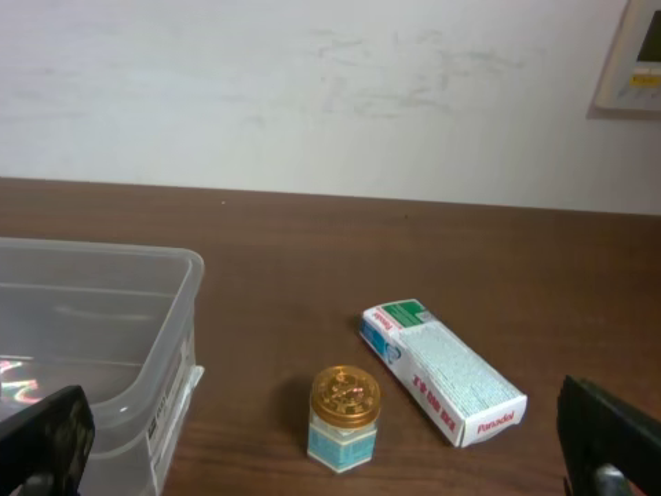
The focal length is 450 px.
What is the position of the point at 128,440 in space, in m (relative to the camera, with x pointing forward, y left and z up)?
(0.184, 0.086, -0.081)

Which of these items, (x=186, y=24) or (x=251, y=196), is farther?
(x=251, y=196)

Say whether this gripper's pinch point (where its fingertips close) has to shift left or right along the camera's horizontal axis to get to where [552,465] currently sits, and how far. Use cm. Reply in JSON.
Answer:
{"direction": "right", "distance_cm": 4.9}

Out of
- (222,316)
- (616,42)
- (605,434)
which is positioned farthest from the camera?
(616,42)

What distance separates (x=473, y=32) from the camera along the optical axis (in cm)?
52.4

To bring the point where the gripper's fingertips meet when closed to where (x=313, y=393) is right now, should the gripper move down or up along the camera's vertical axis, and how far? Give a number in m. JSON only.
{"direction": "down", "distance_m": 0.048}

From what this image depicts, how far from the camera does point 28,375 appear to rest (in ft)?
1.001

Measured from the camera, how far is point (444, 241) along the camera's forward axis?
535 millimetres

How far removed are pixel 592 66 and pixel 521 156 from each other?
12.6cm

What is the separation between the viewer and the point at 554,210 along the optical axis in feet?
2.105

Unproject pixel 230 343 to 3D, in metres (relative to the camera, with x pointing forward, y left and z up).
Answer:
(0.355, 0.080, -0.077)

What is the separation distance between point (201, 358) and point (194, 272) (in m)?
0.106

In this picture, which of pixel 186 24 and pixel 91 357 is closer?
pixel 91 357

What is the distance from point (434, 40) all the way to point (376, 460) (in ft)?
1.510

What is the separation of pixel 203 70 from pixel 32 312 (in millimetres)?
363

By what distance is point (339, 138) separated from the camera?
23.10 inches

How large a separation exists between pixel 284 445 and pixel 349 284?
0.191 m

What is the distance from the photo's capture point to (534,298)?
446 millimetres

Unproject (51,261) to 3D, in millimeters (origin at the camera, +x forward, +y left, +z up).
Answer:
(273, 177, -8)

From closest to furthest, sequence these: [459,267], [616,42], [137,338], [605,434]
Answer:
[605,434] → [137,338] → [459,267] → [616,42]

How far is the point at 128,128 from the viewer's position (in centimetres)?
57.7

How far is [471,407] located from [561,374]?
121 millimetres

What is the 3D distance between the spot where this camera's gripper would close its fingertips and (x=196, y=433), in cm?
21.8

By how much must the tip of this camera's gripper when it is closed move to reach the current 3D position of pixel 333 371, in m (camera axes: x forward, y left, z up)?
(0.169, -0.007, -0.038)

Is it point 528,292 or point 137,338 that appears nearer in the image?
point 137,338

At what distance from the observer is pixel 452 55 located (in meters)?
0.537

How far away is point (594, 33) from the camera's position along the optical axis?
0.527 m
